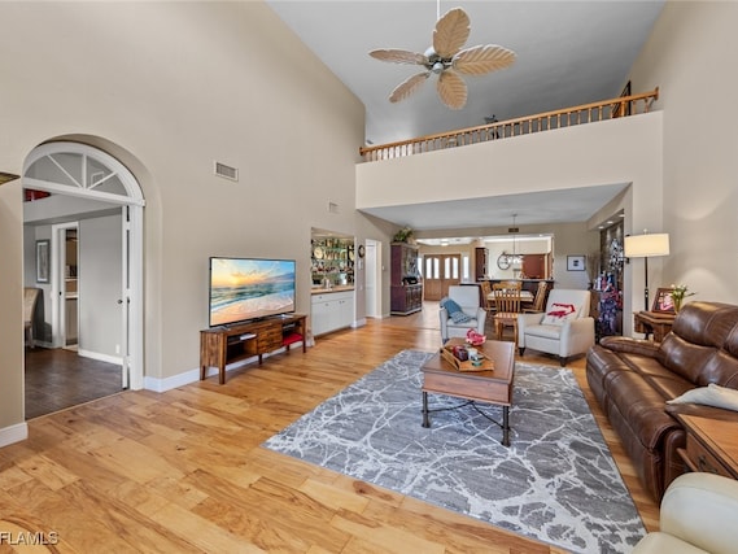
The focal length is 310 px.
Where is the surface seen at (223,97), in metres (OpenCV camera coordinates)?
(-1.77, -2.20, 3.91)

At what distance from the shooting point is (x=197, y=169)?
11.9 feet

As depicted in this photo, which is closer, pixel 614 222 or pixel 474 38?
pixel 474 38

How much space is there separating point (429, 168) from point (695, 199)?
368cm

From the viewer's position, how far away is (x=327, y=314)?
5.91m

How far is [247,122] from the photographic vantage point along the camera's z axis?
13.8 feet

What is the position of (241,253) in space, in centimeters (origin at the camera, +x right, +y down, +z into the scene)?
(-165, -30, 416)

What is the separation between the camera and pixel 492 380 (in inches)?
85.7

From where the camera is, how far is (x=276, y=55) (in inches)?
185

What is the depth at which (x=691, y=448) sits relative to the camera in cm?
123

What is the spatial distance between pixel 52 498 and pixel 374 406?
6.77ft

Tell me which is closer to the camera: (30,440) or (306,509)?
(306,509)

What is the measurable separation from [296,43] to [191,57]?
218cm

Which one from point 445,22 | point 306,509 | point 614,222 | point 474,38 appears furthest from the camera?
point 614,222

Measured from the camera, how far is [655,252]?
10.9ft

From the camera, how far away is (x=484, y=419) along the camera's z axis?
253cm

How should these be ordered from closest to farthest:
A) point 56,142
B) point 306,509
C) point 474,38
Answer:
point 306,509 < point 56,142 < point 474,38

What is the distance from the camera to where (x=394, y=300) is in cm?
854

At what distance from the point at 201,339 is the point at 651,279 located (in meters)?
5.81

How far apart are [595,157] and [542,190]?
0.80 m

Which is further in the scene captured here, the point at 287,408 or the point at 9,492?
the point at 287,408

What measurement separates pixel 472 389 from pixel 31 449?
312cm

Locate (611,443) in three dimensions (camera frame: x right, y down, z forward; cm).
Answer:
(175, 119, 214)
